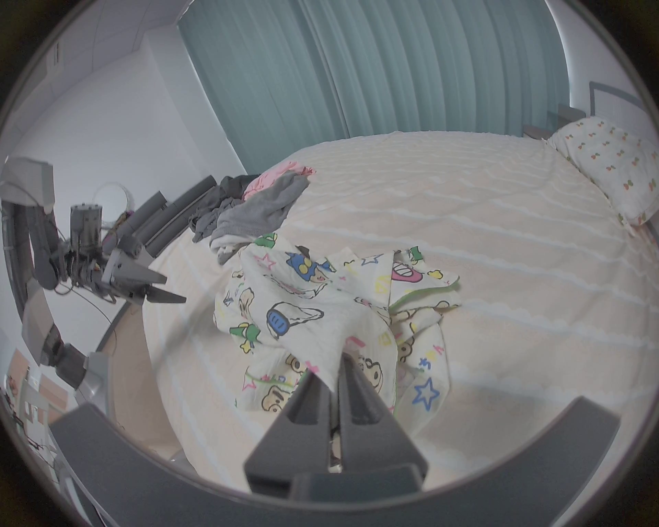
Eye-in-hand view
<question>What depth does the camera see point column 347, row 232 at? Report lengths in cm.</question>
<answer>32.1 centimetres</answer>
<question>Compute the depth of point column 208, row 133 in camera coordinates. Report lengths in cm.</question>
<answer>164.4 centimetres</answer>
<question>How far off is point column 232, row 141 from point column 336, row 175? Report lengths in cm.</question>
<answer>225.6 centimetres</answer>
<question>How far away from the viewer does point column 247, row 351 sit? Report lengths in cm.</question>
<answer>21.1 centimetres</answer>
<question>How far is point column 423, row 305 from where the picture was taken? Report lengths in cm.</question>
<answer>15.6 centimetres</answer>
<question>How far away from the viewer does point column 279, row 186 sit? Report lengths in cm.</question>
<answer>51.5 centimetres</answer>
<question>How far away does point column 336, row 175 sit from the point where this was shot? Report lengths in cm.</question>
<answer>56.5 centimetres</answer>
